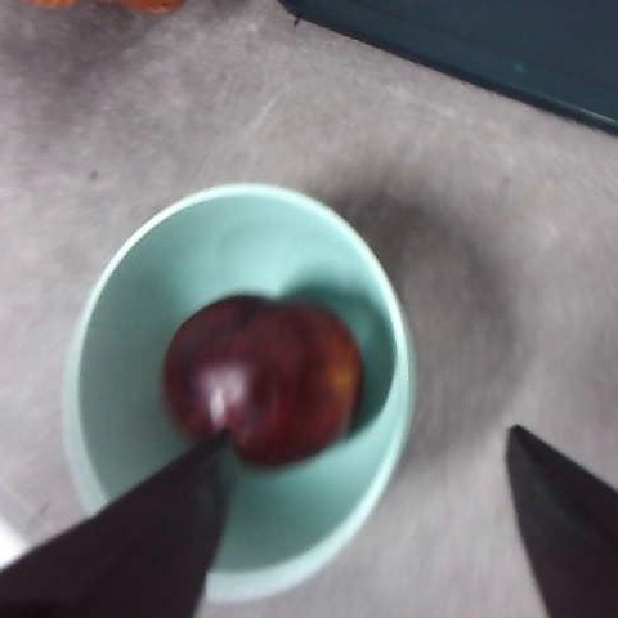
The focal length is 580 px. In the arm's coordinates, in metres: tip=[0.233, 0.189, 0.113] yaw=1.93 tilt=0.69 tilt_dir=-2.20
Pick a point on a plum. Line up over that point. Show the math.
Plum: at (263, 377)
Where the gripper would land: (471, 436)
Error right in the image ~ -0.048 m
Error up in the image ~ 0.017 m
Image right, in the arm's axes = (cos(yaw), sin(yaw)) = (cos(1.93), sin(1.93)) = (-0.352, 0.936)
Image up, in the arm's axes = (-sin(yaw), cos(yaw)) = (-0.936, -0.352)
Move = error right * image right + error up * image up = -0.048 * (-0.352, 0.936) + 0.017 * (-0.936, -0.352) = (0.001, -0.051) m
Goal = tip + move = (0.233, 0.189) + (0.001, -0.051) = (0.234, 0.138) m
Length of the move = sqrt(0.001**2 + (-0.051)**2) = 0.051 m
Already lined up (within 0.02 m)? 0.051 >= 0.02, so no
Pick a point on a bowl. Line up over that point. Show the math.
Bowl: at (112, 335)
Where the gripper would land: (471, 436)
Error right in the image ~ -0.110 m
Error up in the image ~ 0.033 m
Image right, in the arm's axes = (cos(yaw), sin(yaw)) = (cos(1.93), sin(1.93)) = (-0.352, 0.936)
Image up, in the arm's axes = (-sin(yaw), cos(yaw)) = (-0.936, -0.352)
Move = error right * image right + error up * image up = -0.110 * (-0.352, 0.936) + 0.033 * (-0.936, -0.352) = (0.008, -0.115) m
Goal = tip + move = (0.233, 0.189) + (0.008, -0.115) = (0.241, 0.074) m
Length of the move = sqrt(0.008**2 + (-0.115)**2) = 0.115 m
Already lined up (within 0.02 m)? 0.115 >= 0.02, so no
